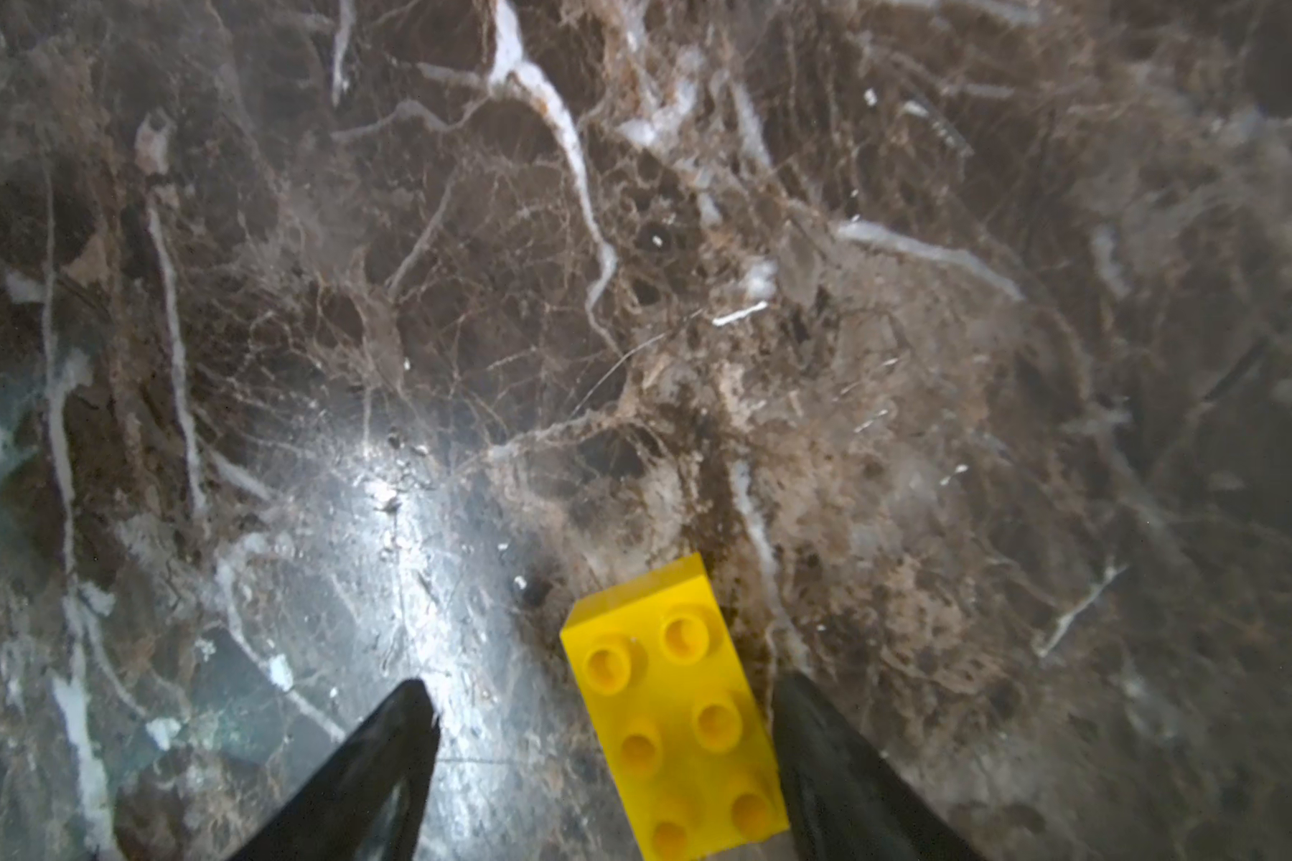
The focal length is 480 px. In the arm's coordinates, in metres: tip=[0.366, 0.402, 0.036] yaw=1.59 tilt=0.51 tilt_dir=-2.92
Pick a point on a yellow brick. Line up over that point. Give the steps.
Yellow brick: at (675, 716)
Where the gripper would land: (604, 704)
Error right in the picture ≈ 0.014 m
Error up in the picture ≈ 0.000 m
Picture right, in the arm's axes = (cos(yaw), sin(yaw)) = (cos(1.59), sin(1.59)) = (-0.019, 1.000)
Picture up, in the arm's axes = (-sin(yaw), cos(yaw)) = (-1.000, -0.019)
Move = error right × picture right + error up × picture up = 0.014 × (-0.019, 1.000) + 0.000 × (-1.000, -0.019) = (0.000, 0.014) m
Target = tip + move = (0.366, 0.402) + (0.000, 0.014) = (0.366, 0.416) m
Length of the move = √(0.000² + 0.014²) = 0.014 m
Already lined up (within 0.02 m)? 0.014 < 0.02, so yes
